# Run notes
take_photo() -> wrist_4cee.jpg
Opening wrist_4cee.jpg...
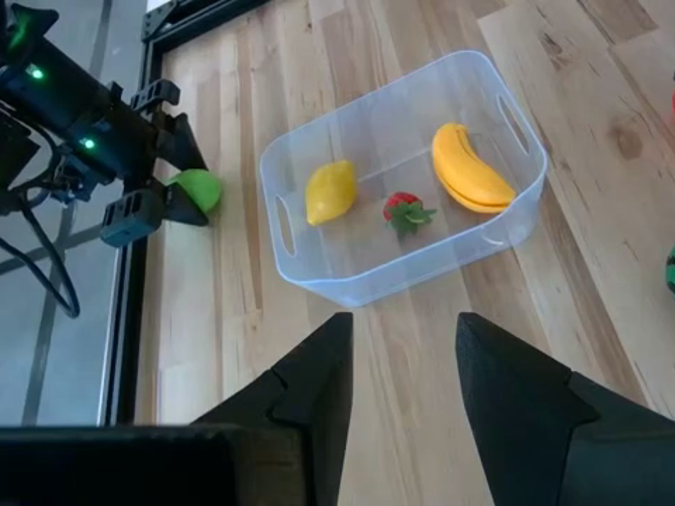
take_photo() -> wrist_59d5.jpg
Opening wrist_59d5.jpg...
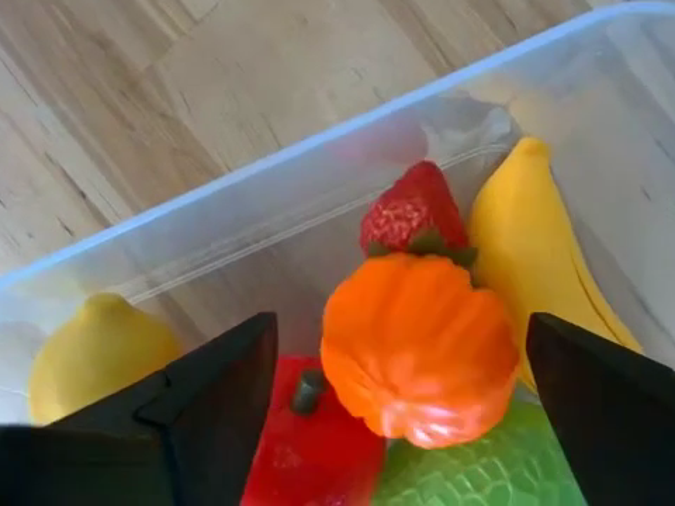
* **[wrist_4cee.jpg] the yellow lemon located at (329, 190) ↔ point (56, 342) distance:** 74.4 inches
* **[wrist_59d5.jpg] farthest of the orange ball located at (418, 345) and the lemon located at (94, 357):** the lemon
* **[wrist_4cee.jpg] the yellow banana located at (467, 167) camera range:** 13.3 inches
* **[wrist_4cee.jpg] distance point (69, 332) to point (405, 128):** 74.7 inches
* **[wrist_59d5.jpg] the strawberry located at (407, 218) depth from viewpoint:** 4.6 inches
